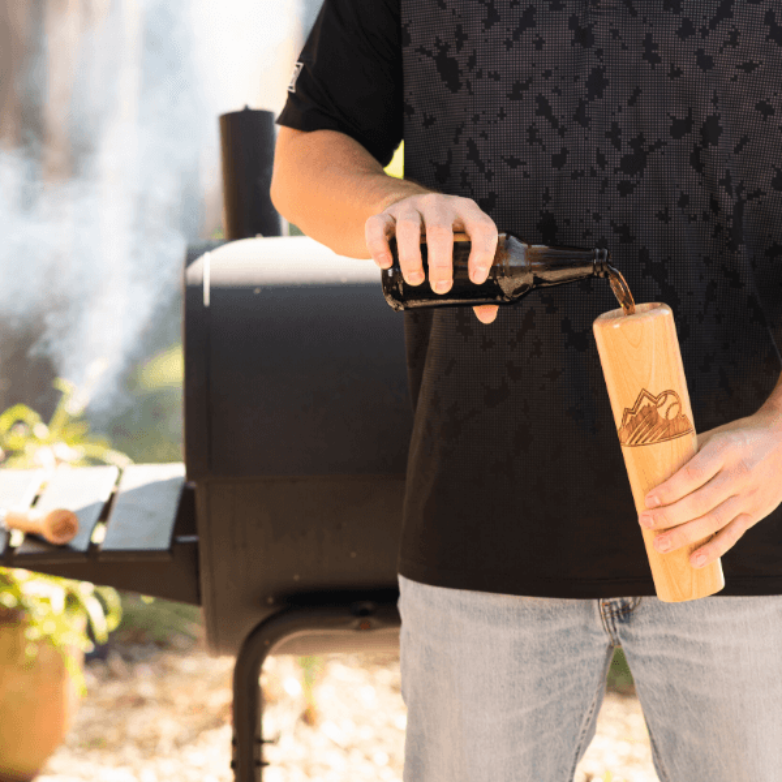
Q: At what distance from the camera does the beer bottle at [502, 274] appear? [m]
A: 1.16
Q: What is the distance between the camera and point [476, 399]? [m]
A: 1.37
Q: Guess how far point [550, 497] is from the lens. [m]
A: 1.36
